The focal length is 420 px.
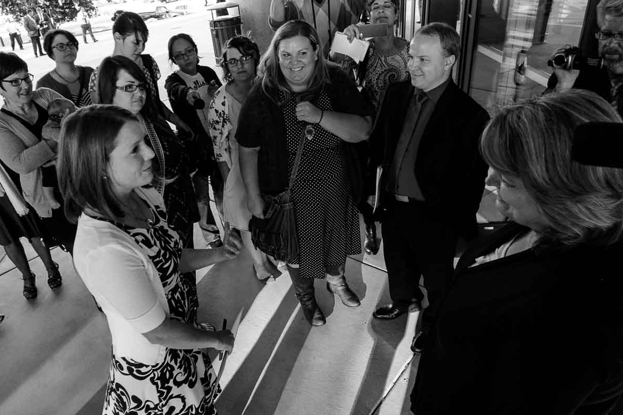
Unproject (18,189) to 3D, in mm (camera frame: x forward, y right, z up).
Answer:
(2891, -2021, 121)

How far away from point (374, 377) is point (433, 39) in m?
1.89

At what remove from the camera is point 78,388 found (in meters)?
2.55

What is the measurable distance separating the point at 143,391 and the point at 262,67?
5.55 feet

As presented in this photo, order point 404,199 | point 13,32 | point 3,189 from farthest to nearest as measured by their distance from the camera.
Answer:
point 13,32 → point 3,189 → point 404,199

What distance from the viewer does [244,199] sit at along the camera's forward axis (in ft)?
8.75

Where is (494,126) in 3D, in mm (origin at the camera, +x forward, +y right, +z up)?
(1027, 449, 197)

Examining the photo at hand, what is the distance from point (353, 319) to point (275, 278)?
65 cm

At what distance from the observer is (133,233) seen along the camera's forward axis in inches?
57.0

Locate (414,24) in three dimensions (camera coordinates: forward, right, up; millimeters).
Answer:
(6154, 1507, 2661)

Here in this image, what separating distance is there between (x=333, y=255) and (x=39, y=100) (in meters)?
2.14

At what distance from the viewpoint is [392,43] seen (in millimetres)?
3128

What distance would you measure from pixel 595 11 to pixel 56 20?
1396 cm

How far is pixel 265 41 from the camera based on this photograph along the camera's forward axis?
1026cm

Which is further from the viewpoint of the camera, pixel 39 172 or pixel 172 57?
pixel 172 57

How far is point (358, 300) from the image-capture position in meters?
2.99

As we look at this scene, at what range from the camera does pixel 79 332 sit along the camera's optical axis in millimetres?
2970

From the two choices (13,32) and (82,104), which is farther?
(13,32)

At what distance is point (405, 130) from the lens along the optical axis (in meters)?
2.29

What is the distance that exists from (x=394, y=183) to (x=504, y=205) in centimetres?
124

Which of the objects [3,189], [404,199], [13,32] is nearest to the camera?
[404,199]

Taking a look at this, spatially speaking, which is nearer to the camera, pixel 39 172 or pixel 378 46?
pixel 39 172

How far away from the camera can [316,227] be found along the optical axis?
2.52 m
